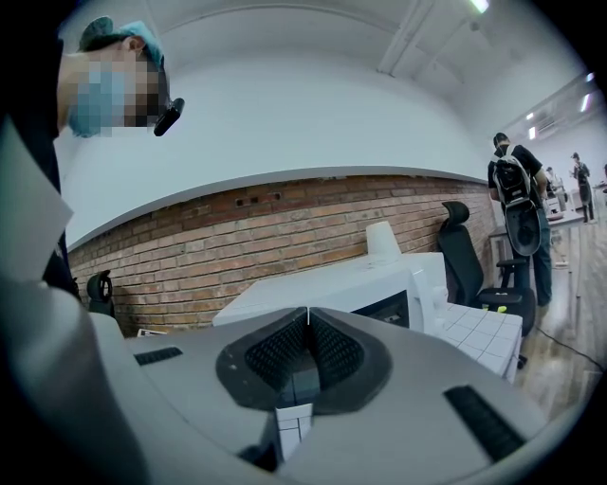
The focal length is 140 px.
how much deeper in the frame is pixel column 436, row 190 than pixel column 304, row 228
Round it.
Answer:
Approx. 21 cm.
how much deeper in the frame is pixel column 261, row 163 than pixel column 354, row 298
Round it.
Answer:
Approx. 37 cm.
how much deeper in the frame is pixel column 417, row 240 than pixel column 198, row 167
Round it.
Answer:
Approx. 29 cm.
